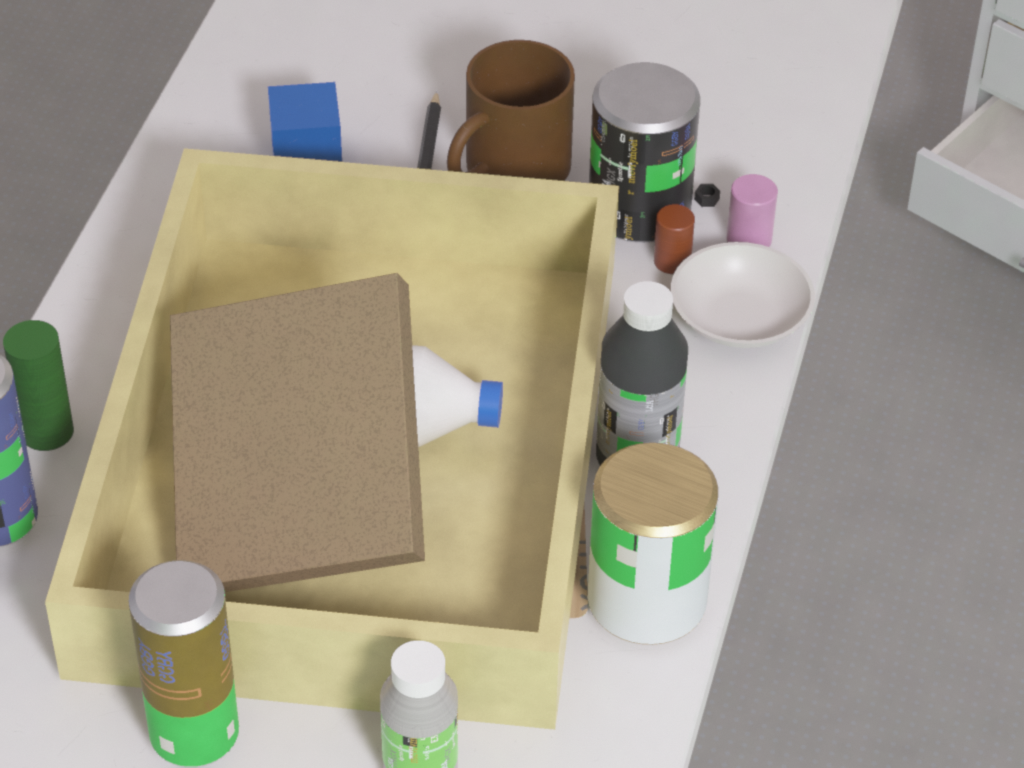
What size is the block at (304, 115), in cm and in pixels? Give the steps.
Actual size ≈ 5.5 cm
Edges: (302, 84), (307, 158)
Size in the image = √((307 - 302)² + (158 - 84)²) = 74 px
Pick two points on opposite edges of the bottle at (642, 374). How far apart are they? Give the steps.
Actual size ≈ 5.3 cm
Edges: (600, 371), (685, 377)
Size in the image = √((685 - 600)² + (377 - 371)²) = 85 px
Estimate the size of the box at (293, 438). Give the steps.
Actual size ≈ 18.2 cm
Edges: (285, 294), (302, 579)
Size in the image = √((302 - 285)² + (579 - 294)²) = 286 px
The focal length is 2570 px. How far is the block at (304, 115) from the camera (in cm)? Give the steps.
Depth = focal length × actual size / size in the image = 2570 × 5.5 / 74 = 191.0 cm
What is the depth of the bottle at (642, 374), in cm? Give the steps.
Depth = focal length × actual size / size in the image = 2570 × 5.3 / 85 = 160.2 cm
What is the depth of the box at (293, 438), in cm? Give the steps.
Depth = focal length × actual size / size in the image = 2570 × 18.2 / 286 = 163.5 cm
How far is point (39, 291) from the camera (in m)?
3.020
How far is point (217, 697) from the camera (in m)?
1.463
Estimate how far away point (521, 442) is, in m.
1.679
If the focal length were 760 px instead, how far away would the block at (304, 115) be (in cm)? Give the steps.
Depth = focal length × actual size / size in the image = 760 × 5.5 / 74 = 56.5 cm
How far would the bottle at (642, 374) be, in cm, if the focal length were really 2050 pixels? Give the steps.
Depth = focal length × actual size / size in the image = 2050 × 5.3 / 85 = 127.8 cm
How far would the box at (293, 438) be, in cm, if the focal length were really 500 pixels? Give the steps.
Depth = focal length × actual size / size in the image = 500 × 18.2 / 286 = 31.8 cm
